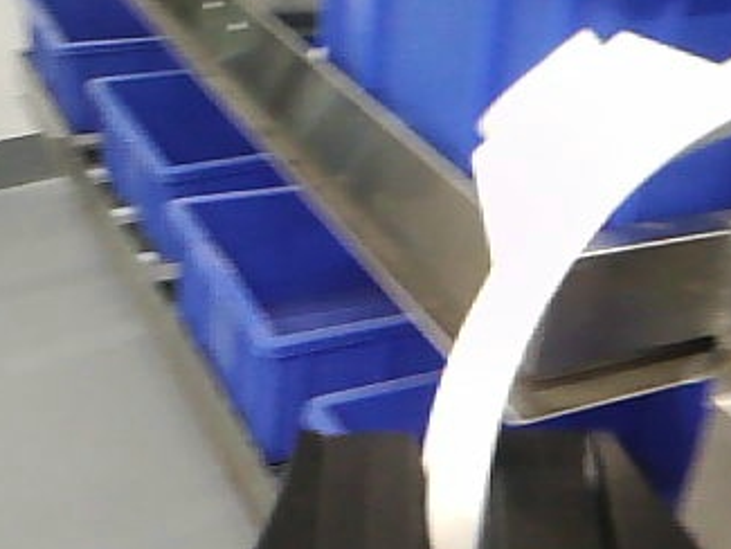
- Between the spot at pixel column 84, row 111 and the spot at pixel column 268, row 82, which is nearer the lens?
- The spot at pixel column 268, row 82
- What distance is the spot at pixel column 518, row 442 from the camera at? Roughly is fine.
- 4 inches
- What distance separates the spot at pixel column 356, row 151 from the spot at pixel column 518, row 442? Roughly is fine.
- 24 inches
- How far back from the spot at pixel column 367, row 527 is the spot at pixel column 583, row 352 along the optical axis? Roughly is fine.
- 19 inches
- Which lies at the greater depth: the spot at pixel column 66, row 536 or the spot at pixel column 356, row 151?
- The spot at pixel column 66, row 536
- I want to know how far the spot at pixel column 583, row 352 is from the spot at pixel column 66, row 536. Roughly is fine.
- 49 inches
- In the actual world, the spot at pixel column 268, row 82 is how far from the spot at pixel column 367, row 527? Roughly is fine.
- 29 inches
